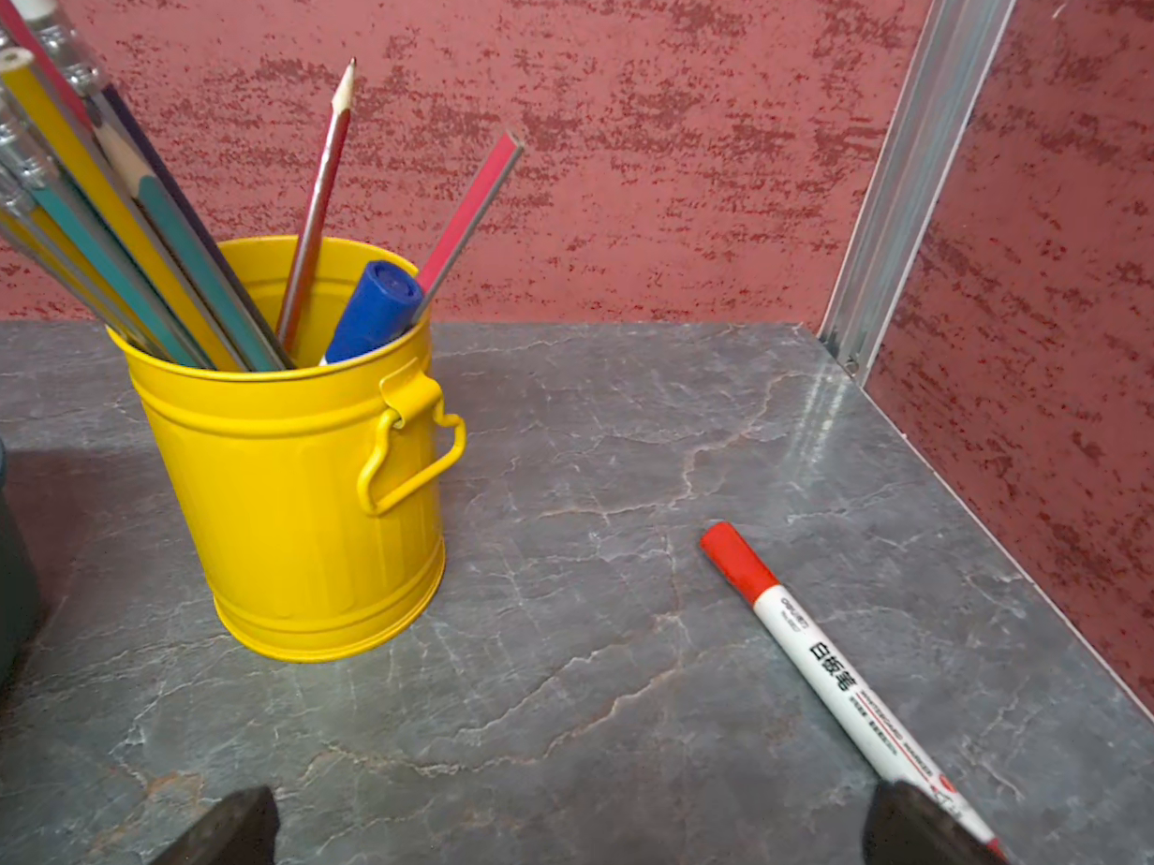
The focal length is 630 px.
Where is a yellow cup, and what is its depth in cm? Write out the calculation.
Position in the image: (303, 461)
Opposite edges: (181, 507), (443, 407)
Apparent size = sqrt((443 - 181)^2 + (507 - 407)^2) = 280 px
True size ≈ 8.8 cm
Distance = focal length * true size / apparent size = 630 * 8.8 / 280 = 19.8 cm
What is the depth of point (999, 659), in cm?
25.9
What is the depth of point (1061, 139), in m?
0.345
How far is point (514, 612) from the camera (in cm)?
25.8
